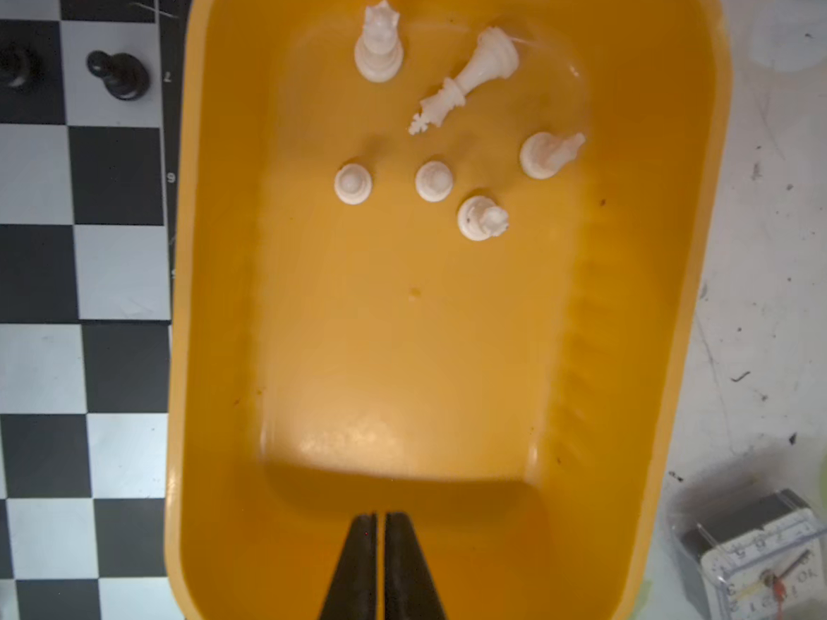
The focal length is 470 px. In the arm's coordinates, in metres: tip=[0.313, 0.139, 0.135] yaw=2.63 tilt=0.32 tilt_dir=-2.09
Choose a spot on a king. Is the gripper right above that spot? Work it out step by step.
King: at (470, 78)
Where the gripper would land: (372, 347)
Gap right in the picture: about 0.039 m
Gap up in the picture: about 0.106 m
Picture right, in the arm's axes = (cos(yaw), sin(yaw)) = (cos(2.63), sin(2.63)) = (-0.872, 0.490)
Picture up, in the arm's axes = (-sin(yaw), cos(yaw)) = (-0.490, -0.872)
Move = gap right * picture right + gap up * picture up = 0.039 * (-0.872, 0.490) + 0.106 * (-0.490, -0.872) = (-0.086, -0.073) m
Target = tip + move = (0.313, 0.139) + (-0.086, -0.073) = (0.227, 0.066) m
Length of the move = sqrt((-0.086)^2 + (-0.073)^2) = 0.113 m
Lined up (within 0.02 m)? 0.113 >= 0.02, so no
